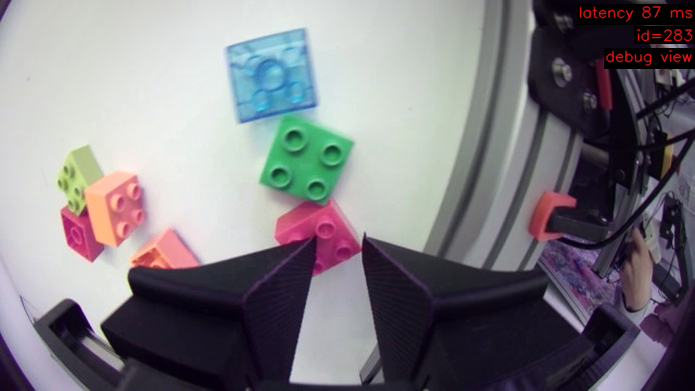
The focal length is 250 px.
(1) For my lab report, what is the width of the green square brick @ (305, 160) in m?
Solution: 0.030 meters
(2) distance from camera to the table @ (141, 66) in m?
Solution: 0.091 meters
